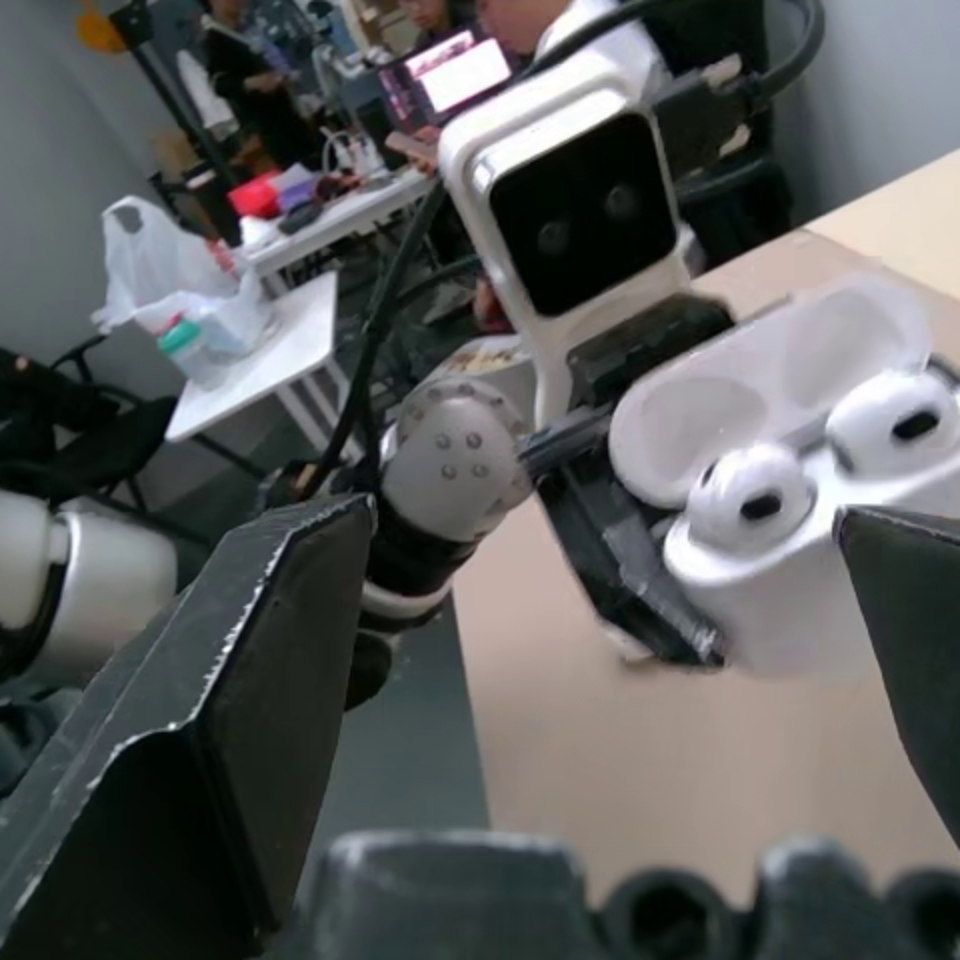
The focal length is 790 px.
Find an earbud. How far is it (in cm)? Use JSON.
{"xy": [751, 499], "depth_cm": 11.5}
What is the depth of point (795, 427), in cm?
12.5
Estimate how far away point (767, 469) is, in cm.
11.4
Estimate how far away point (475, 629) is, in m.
0.443
